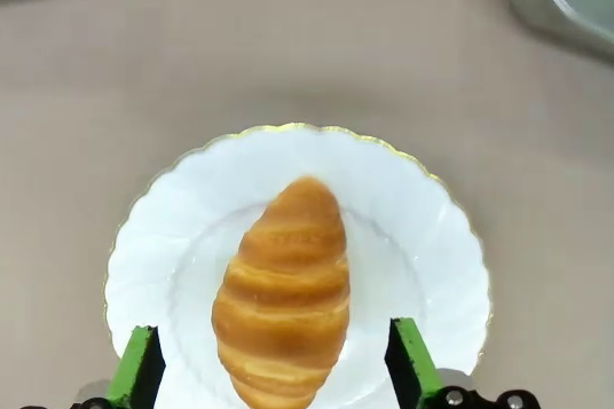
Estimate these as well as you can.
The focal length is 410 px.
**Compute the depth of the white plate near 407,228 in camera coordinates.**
20.0 cm

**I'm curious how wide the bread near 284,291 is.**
6.5 cm

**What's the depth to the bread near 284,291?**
18.6 cm

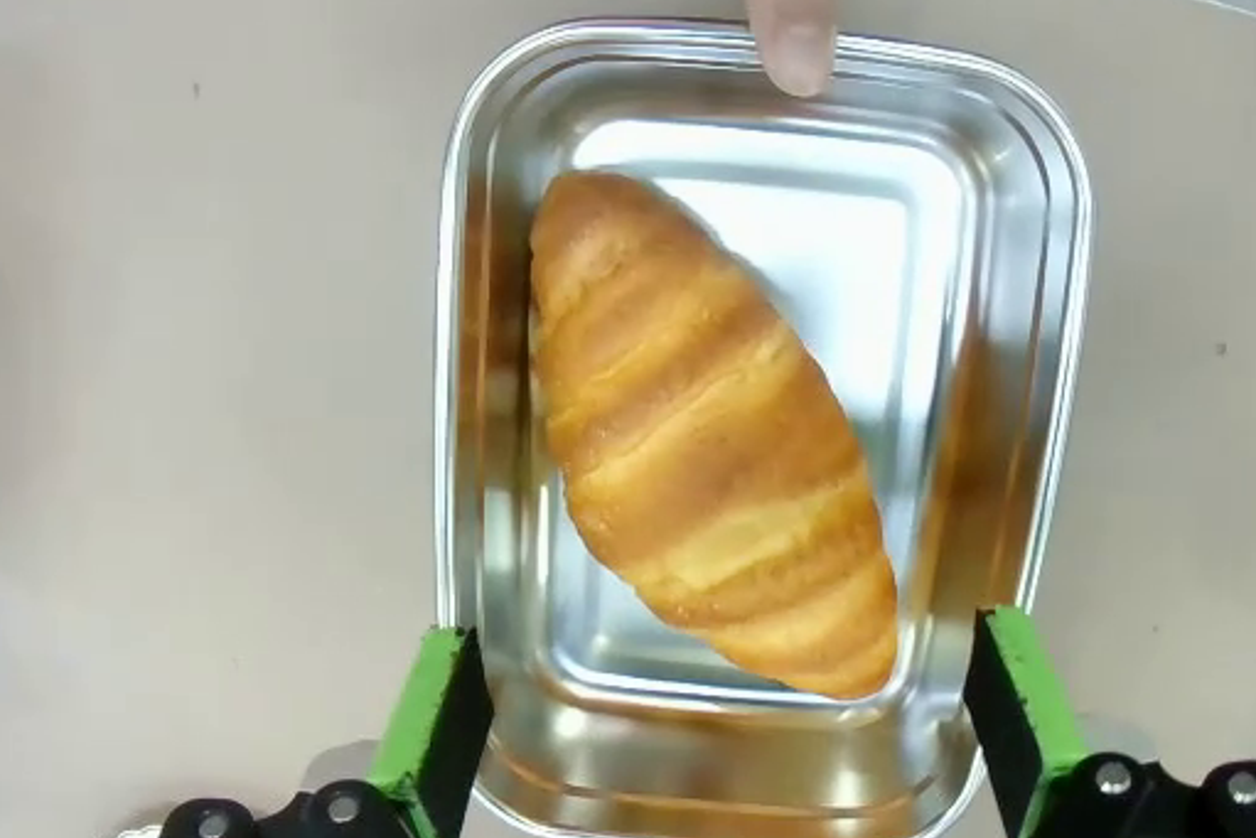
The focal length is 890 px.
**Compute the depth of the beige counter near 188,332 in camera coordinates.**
23.4 cm

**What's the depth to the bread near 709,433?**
18.4 cm

